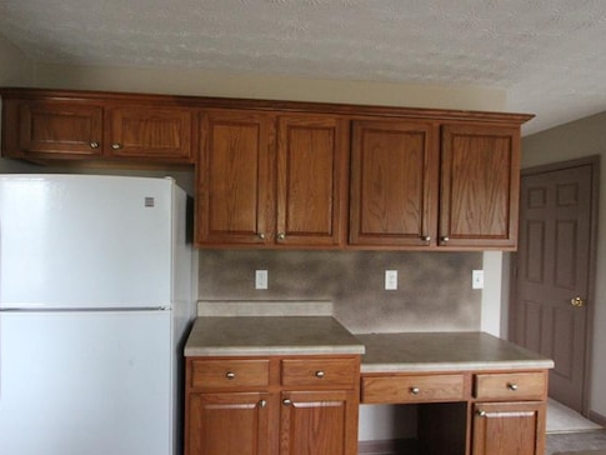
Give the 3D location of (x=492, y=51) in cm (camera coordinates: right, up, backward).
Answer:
(98, 92, -202)

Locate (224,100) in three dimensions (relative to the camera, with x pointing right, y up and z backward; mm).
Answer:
(-427, 680, -1927)

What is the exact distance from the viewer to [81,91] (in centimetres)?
180

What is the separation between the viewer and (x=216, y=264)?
2255mm

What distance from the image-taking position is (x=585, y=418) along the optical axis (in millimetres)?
3173

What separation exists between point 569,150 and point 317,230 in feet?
8.76

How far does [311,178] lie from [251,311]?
2.99 feet

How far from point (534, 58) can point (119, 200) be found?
88.6 inches

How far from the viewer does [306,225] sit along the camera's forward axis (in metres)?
2.06

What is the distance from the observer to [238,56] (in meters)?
2.01

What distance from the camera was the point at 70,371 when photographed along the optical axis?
4.64ft

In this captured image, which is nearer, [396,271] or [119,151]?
[119,151]

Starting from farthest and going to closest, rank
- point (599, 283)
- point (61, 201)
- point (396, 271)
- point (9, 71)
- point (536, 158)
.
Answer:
point (536, 158), point (599, 283), point (396, 271), point (9, 71), point (61, 201)

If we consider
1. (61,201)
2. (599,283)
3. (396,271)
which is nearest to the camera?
(61,201)

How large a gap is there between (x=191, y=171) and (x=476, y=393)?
200cm

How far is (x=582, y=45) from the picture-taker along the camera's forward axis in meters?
1.96

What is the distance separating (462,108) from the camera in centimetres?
249

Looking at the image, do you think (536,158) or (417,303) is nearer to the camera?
(417,303)

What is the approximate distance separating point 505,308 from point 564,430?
1303 mm

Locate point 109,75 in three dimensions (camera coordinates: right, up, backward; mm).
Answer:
(-1165, 911, -2089)

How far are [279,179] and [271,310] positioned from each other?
84 centimetres

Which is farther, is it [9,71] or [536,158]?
[536,158]

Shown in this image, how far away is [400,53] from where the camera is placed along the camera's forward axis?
6.58 feet
